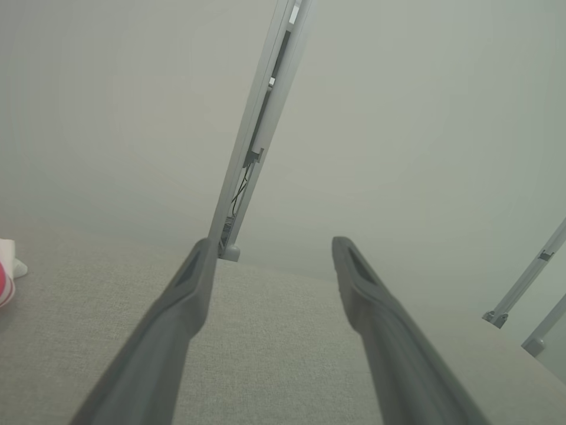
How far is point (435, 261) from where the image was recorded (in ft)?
2.914

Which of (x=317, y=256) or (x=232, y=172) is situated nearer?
(x=232, y=172)

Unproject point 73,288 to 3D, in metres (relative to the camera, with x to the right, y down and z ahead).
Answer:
(-0.212, 0.077, 0.283)

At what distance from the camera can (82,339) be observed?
0.234m

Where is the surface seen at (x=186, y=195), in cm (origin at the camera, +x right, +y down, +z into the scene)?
(-22.3, -4.1, 67.2)

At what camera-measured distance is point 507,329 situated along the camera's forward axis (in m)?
1.029

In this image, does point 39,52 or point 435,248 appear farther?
point 435,248

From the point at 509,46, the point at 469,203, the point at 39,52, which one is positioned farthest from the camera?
the point at 469,203

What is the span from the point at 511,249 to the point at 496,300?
0.217 m

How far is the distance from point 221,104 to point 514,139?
2.492 feet

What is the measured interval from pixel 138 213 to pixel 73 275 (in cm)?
38.7

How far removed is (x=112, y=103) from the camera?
1.865 ft

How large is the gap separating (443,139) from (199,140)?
593mm

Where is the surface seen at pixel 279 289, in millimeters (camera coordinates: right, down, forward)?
(-5, 113, 420)

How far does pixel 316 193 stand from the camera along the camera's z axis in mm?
738

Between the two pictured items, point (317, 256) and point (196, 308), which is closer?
point (196, 308)

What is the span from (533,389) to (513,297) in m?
0.755

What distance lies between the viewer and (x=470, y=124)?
72.8 cm

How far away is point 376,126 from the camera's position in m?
0.692

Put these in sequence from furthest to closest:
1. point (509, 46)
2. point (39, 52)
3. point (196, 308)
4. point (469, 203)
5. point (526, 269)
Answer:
1. point (526, 269)
2. point (469, 203)
3. point (509, 46)
4. point (39, 52)
5. point (196, 308)

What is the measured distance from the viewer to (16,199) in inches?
23.78

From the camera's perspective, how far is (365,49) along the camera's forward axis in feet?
2.044

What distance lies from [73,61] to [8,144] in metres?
0.221
